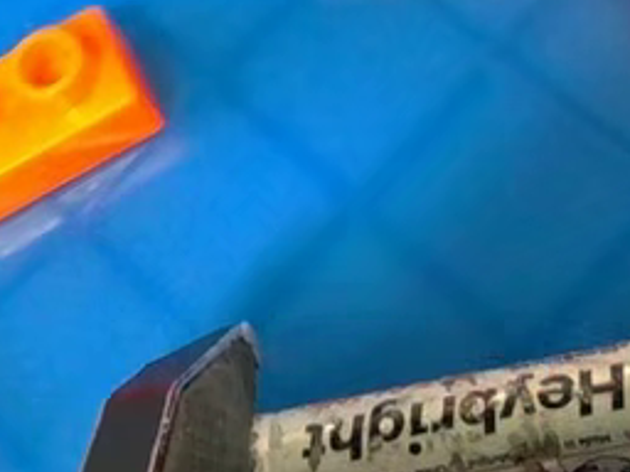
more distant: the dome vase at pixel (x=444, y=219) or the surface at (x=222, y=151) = Not in frame
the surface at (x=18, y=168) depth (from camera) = 12.4 centimetres
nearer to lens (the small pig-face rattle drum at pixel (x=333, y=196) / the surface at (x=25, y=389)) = No small pig-face rattle drum in view
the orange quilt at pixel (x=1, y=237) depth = Orange quilt not visible
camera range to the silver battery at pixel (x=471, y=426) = 9.5 centimetres
